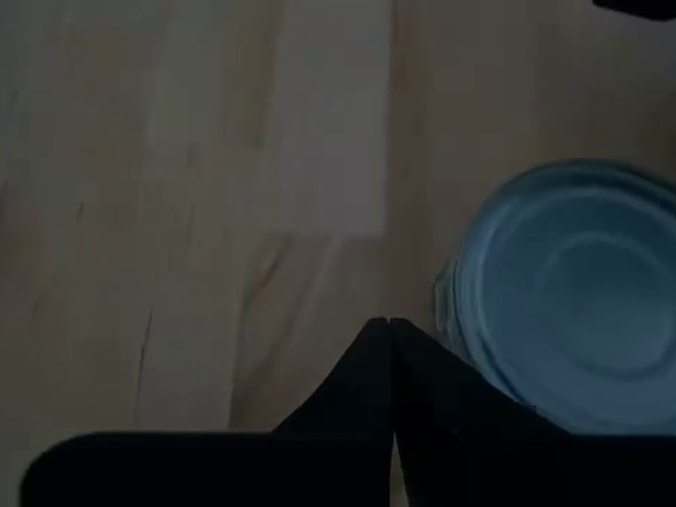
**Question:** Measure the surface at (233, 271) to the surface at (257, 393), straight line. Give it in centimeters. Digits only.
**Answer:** 4

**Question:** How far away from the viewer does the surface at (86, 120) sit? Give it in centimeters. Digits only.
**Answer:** 17

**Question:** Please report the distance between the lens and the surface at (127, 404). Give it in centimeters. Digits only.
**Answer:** 14

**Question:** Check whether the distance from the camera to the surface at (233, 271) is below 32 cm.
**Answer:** yes

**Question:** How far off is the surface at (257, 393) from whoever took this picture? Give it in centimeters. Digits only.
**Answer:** 14

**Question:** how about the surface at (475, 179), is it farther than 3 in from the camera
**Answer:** yes

